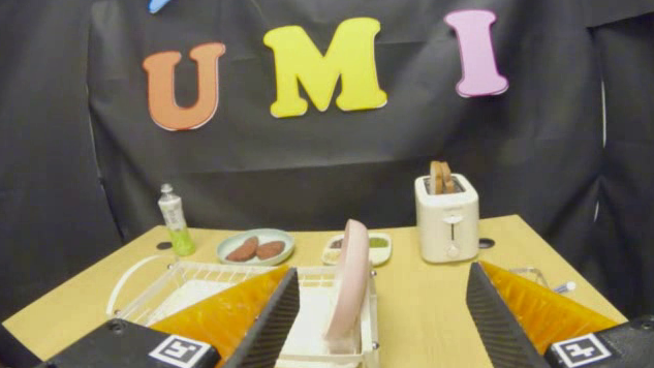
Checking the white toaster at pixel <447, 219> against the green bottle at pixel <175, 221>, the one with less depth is the white toaster.
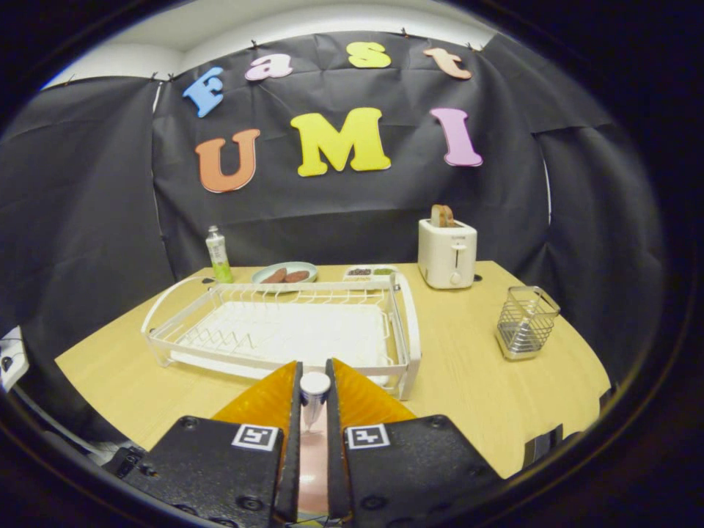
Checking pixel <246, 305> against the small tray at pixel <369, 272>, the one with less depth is pixel <246, 305>.
